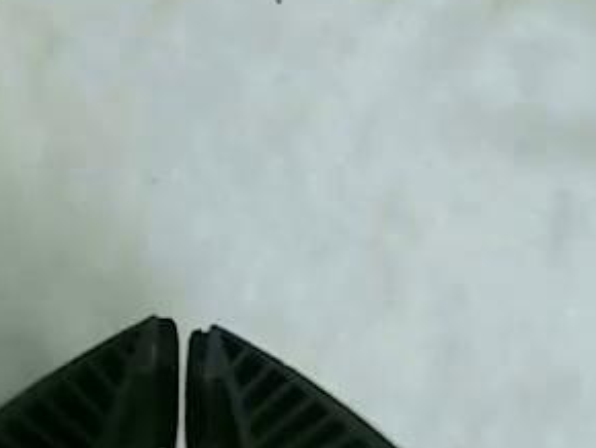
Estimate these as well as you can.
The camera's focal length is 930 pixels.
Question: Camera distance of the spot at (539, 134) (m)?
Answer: 0.154

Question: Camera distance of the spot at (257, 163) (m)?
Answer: 0.144

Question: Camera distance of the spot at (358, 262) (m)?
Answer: 0.146

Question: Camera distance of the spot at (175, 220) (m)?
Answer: 0.141

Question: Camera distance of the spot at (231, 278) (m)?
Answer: 0.142

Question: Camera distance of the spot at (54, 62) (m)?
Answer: 0.139

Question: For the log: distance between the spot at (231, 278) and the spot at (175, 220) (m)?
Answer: 0.012

